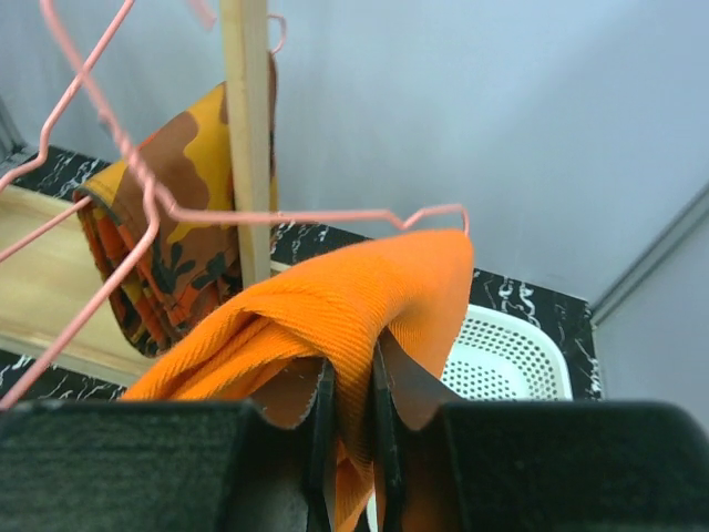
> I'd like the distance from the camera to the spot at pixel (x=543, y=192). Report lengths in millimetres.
Its depth is about 670 millimetres.
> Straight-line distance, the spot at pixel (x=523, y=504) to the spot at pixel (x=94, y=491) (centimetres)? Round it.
Best guess: 3 centimetres.
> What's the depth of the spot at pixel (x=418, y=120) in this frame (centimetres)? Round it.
Maybe 64 centimetres.
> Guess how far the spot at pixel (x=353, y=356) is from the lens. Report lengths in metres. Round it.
0.11 metres from the camera.
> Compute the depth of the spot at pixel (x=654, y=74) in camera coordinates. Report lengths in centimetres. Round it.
The spot at pixel (x=654, y=74) sits about 52 centimetres away.
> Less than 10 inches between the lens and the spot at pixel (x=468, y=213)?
Nope.
